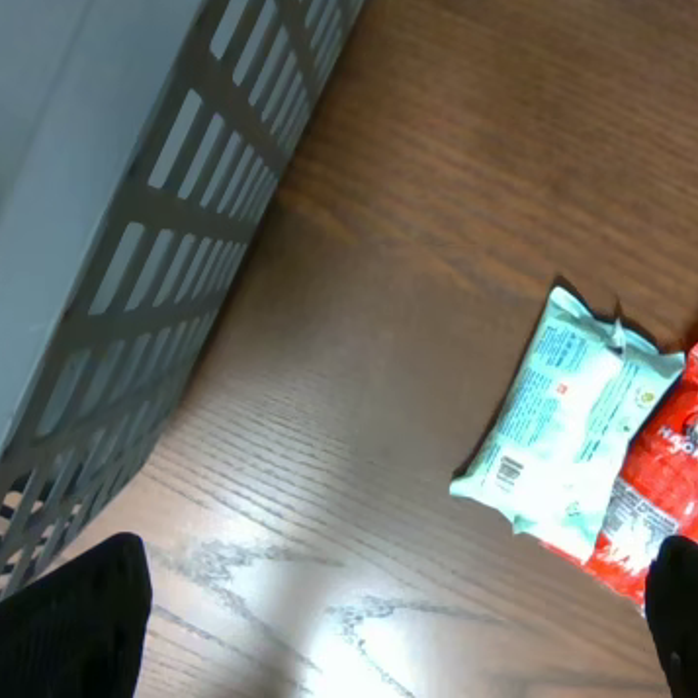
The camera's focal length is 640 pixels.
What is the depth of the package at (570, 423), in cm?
36.0
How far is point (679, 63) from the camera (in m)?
0.356
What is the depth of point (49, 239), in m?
0.100
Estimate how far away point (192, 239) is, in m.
0.219
